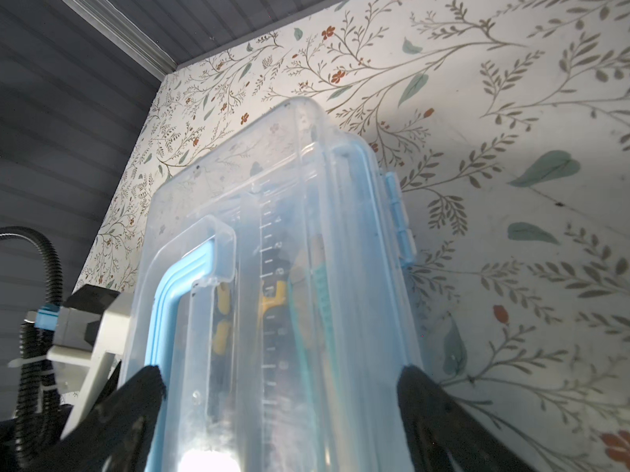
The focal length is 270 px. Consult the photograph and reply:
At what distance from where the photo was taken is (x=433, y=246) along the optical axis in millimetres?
200

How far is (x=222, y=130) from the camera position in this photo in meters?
0.392

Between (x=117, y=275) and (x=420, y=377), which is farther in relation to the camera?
(x=117, y=275)

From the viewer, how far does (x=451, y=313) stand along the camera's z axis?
0.183 meters

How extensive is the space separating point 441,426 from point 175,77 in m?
0.712

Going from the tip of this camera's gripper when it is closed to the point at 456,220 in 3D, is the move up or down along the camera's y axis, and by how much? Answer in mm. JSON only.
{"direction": "up", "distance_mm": 59}

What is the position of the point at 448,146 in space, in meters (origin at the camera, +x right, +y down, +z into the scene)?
(0.099, -0.064, 0.214)

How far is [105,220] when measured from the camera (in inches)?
21.55

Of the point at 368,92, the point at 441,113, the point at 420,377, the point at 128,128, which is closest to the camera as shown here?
the point at 420,377

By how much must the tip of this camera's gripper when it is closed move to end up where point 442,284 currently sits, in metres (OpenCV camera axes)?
(0.097, -0.018, 0.096)

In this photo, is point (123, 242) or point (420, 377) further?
point (123, 242)

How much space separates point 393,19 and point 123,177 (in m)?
0.600

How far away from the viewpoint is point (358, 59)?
0.289 meters

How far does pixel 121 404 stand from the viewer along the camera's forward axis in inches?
2.57

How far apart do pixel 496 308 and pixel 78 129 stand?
2.538 feet

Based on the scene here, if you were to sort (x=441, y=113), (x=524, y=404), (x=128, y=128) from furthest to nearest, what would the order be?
(x=128, y=128), (x=441, y=113), (x=524, y=404)

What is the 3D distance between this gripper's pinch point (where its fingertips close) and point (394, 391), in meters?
0.055

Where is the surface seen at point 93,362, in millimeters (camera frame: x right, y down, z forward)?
(-141, 75, 152)

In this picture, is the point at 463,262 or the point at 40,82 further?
the point at 40,82

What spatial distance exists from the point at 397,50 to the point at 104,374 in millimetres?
355

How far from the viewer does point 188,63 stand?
1.867 ft

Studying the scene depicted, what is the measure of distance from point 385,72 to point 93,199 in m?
0.675

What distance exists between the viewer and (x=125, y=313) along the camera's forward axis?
15.6cm

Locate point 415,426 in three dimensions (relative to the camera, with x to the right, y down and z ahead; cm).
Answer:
(3.2, 5.9, 9.4)

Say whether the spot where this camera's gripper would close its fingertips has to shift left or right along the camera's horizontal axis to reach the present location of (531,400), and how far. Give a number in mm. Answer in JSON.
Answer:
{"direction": "right", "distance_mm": 124}

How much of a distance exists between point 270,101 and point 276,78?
0.115ft

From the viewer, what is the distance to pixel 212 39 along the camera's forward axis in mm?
522
